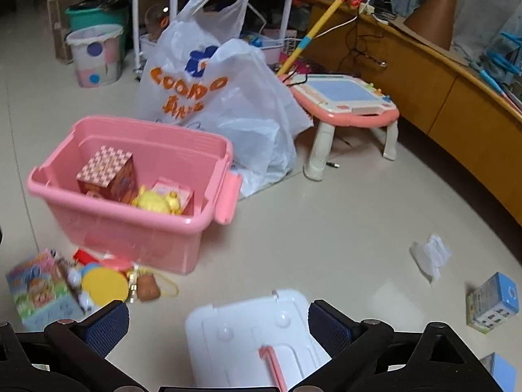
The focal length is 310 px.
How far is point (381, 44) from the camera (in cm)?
64.7
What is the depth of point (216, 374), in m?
0.371
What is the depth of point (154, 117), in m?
0.627
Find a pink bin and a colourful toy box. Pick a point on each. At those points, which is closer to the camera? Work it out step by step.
Pink bin: at (196, 159), depth: about 48.2 cm
Colourful toy box: at (44, 299), depth: about 34.8 cm
Comparison: 34.8 < 48.2
Closer: colourful toy box
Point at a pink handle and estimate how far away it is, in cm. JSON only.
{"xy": [228, 198], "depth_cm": 41.2}
